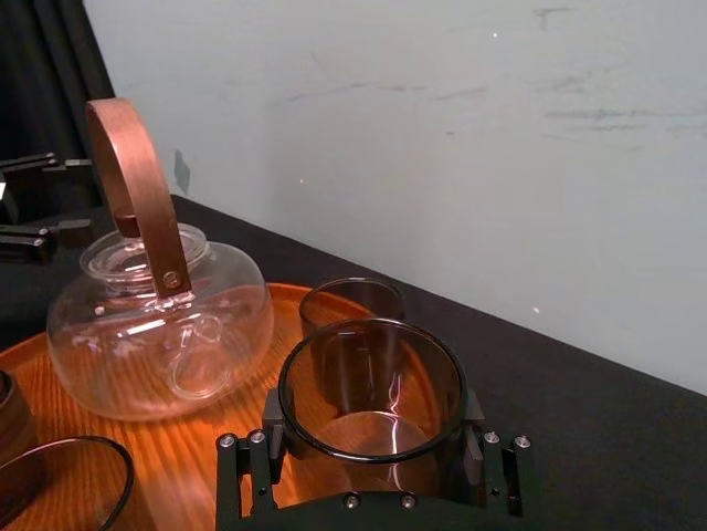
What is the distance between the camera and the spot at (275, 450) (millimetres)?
152

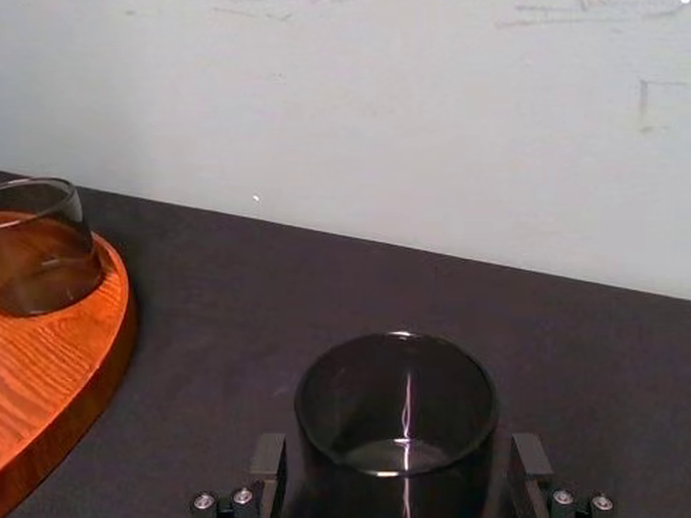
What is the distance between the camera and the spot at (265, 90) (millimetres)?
393

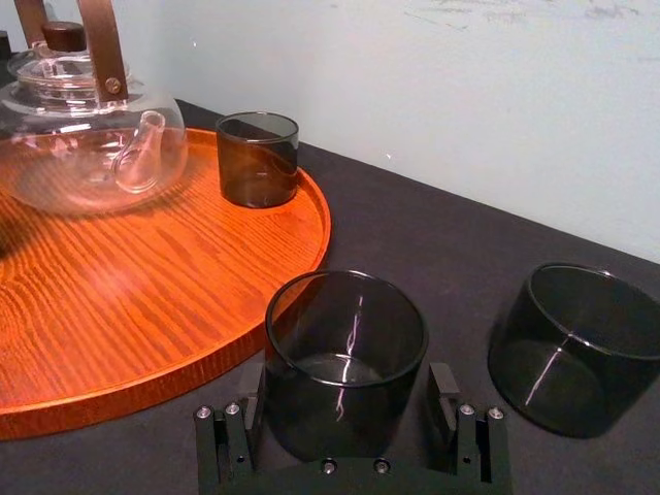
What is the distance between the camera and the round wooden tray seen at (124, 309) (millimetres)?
235

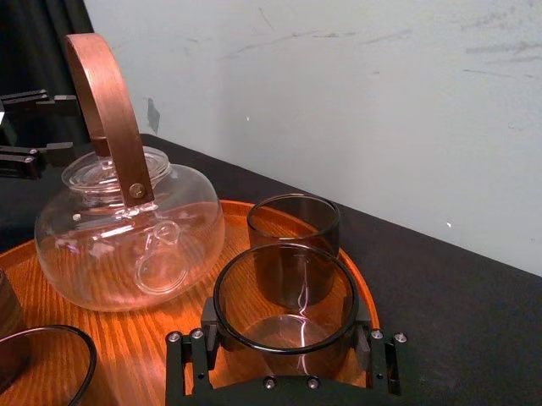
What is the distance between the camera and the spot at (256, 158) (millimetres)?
512

